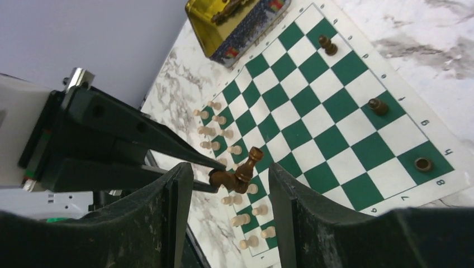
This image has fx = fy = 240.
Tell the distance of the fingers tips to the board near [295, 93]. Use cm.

26.1 cm

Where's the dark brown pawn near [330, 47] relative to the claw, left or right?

right

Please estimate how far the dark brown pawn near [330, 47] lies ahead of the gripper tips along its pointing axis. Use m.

0.229 m

